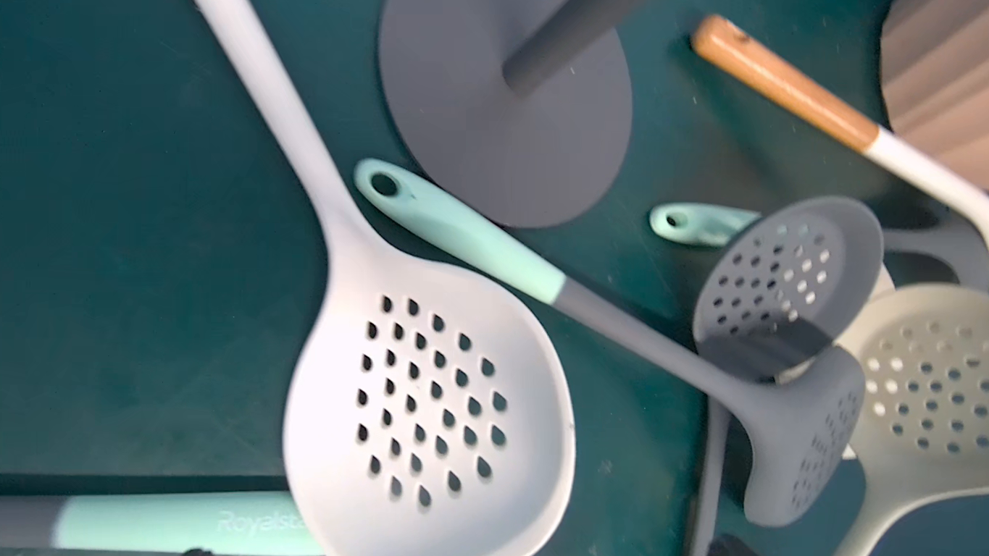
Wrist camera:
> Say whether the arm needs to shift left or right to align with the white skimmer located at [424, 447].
left
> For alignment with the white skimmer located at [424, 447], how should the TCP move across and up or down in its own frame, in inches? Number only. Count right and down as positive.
[-0.5, 2.0]
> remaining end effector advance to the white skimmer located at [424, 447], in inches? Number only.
3.0
